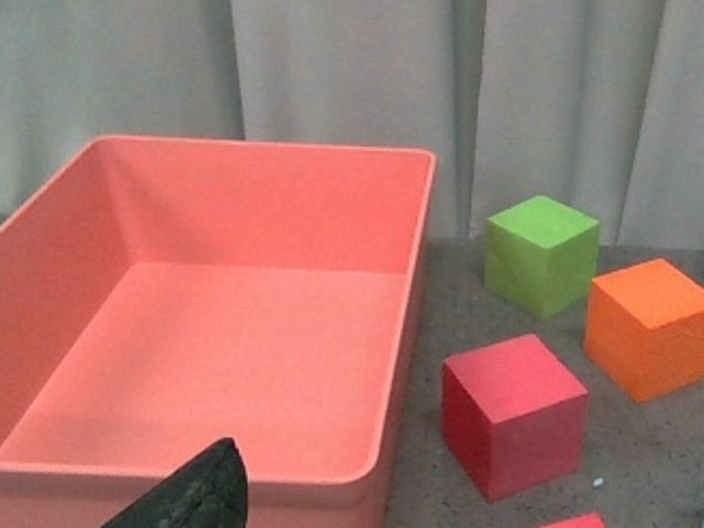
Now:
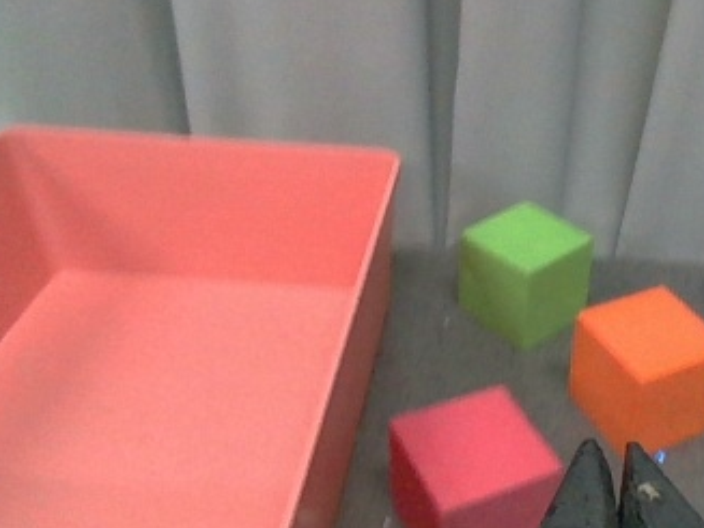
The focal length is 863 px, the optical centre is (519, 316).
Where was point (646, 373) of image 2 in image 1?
[653, 322]
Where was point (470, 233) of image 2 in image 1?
[494, 220]
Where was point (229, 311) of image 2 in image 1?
[285, 293]
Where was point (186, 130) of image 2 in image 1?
[244, 138]
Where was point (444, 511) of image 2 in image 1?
[494, 427]
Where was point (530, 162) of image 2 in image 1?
[543, 161]
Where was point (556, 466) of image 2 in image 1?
[585, 392]
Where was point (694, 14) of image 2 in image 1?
[681, 30]
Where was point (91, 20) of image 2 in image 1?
[163, 45]
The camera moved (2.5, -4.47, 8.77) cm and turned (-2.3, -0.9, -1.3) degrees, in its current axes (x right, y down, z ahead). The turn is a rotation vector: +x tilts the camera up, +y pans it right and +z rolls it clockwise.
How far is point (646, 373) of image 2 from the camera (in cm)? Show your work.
Match in image 1: (653, 322)
Lens distortion: small
Corrected for the turn = (653, 322) rotated by (2.3, 0.9, 1.3) degrees = (667, 291)
Disparity in y = 291 − 373 = -82 px
Pixels from centre = 291 − 316 = -25 px
Depth = (focal length × move down − pixels from centre × move ahead) ÷ disparity = (863 × (-4.47) − (-25) × 8.77) ÷ (-82) = (-3857.61 − (-219.25)) ÷ (-82) = -3638.36 ÷ (-82) = 44.4 cm
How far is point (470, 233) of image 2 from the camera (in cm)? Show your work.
Match in image 1: (494, 220)
Lens distortion: small
Corrected for the turn = (494, 220) rotated by (2.3, 0.9, 1.3) degrees = (510, 184)
Disparity in y = 184 − 233 = -49 px
Pixels from centre = 184 − 316 = -132 px
Depth = (focal length × move down − pixels from centre × move ahead) ÷ disparity = (863 × (-4.47) − (-132) × 8.77) ÷ (-49) = (-3857.61 − (-1157.64)) ÷ (-49) = -2699.97 ÷ (-49) = 55.1 cm
